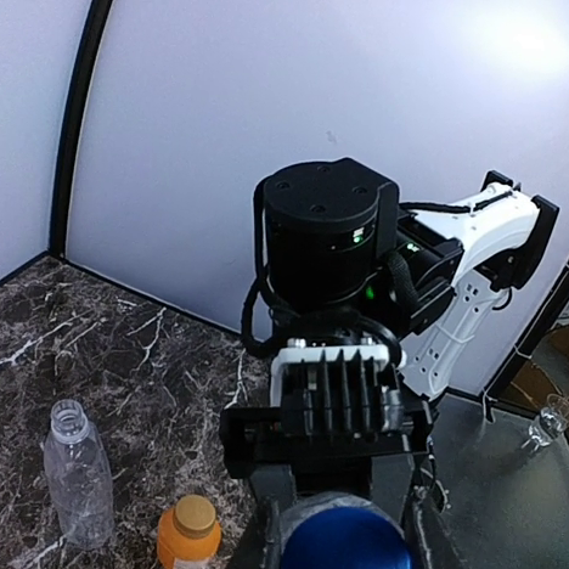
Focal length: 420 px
(1) Suppose the orange bottle located at <189, 529> is slid to the right in the camera's view while the gripper stays still. Relative to the gripper, is the orange bottle located at <189, 529> moving away from it or toward it?
Solution: Toward it
(2) If you're looking at the blue cap located at <344, 544> in the image and want to look at the orange bottle located at <189, 529> next, which way do you shift your gaze, right or left?
Solution: Left
